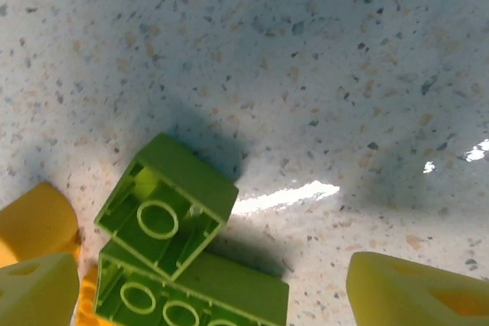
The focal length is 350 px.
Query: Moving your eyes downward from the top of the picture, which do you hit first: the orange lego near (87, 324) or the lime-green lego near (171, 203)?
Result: the lime-green lego
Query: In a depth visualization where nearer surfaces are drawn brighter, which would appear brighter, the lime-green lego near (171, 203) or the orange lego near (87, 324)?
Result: the lime-green lego
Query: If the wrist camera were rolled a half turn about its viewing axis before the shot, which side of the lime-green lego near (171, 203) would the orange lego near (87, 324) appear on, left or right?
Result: right
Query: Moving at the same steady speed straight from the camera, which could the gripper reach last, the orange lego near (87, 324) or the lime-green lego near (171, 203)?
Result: the orange lego
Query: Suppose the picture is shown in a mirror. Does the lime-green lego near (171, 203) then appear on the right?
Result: yes
